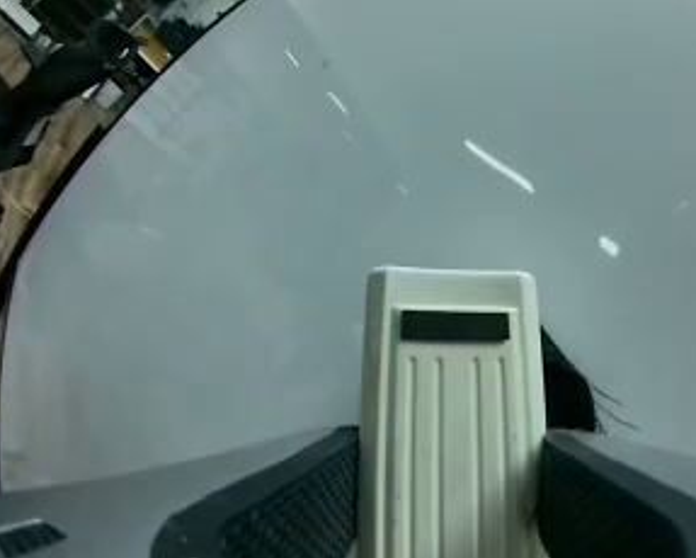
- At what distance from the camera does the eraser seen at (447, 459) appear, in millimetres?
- I'd say 92 millimetres.
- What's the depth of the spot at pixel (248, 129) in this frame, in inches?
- Depth: 11.9 inches.
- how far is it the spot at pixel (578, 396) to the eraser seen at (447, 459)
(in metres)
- 0.056 metres or so.
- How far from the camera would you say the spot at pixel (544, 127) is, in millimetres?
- It's roughly 156 millimetres from the lens.
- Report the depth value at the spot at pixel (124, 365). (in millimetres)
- It's roughly 263 millimetres from the lens.
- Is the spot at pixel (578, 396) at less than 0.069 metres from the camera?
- No
